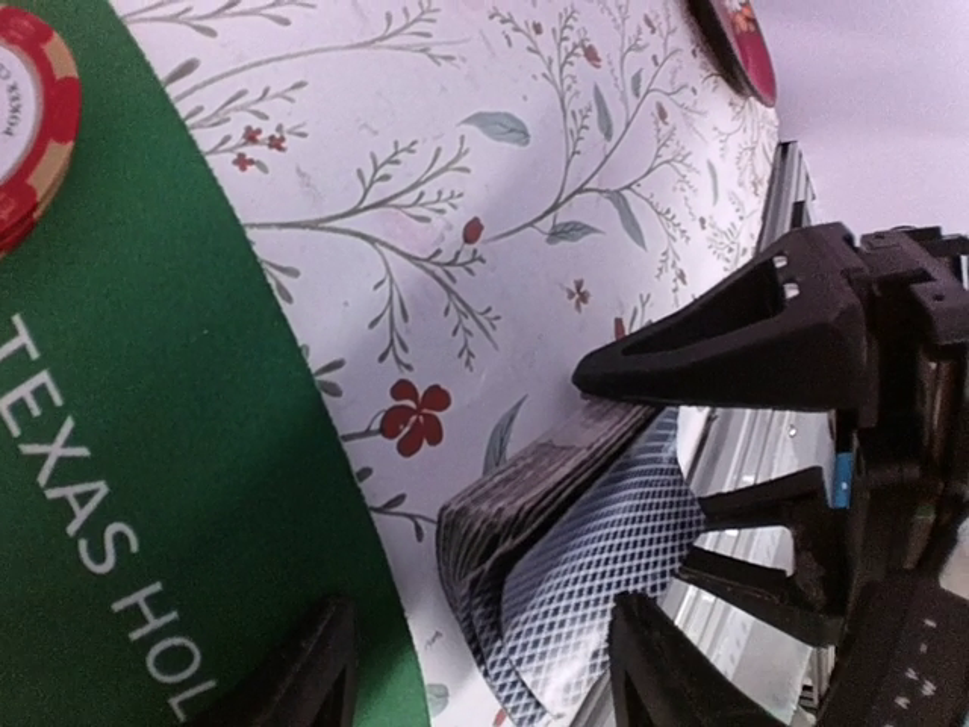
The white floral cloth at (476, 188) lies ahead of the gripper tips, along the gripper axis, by 0.07 meters.
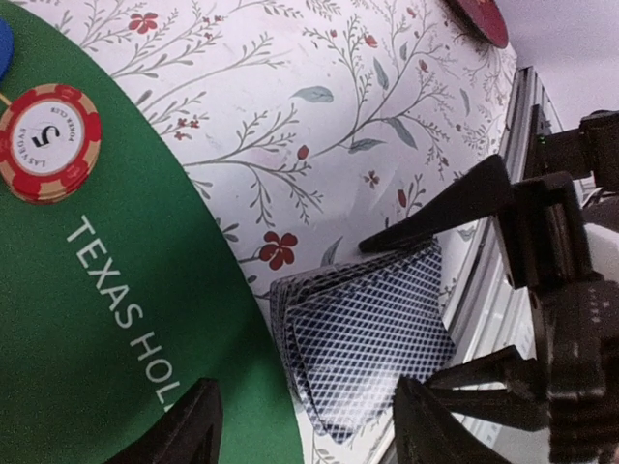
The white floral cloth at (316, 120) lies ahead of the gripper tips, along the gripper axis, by 0.11 meters.
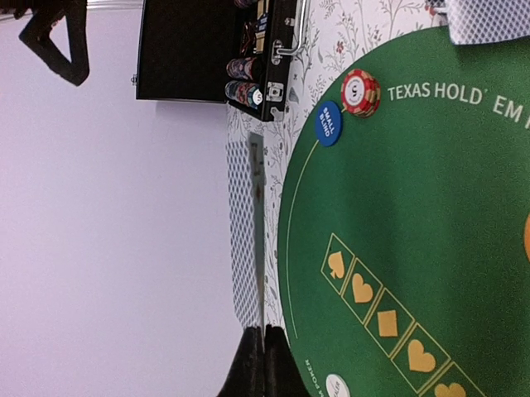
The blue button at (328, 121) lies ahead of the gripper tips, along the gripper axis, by 0.23 meters.
